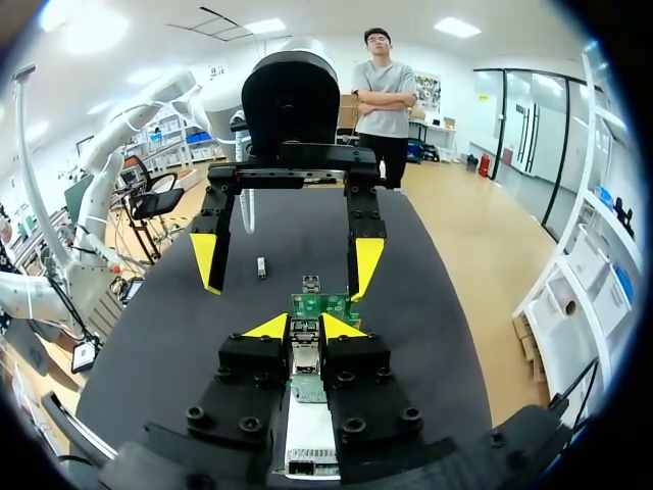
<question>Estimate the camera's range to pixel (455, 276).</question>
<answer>1.30 m from the camera.</answer>
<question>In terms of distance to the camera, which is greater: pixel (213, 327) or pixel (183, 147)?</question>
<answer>Pixel (183, 147) sits farther back.</answer>
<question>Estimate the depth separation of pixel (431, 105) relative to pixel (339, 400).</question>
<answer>3.06 m more distance.</answer>
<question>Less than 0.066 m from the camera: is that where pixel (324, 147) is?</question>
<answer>No.</answer>
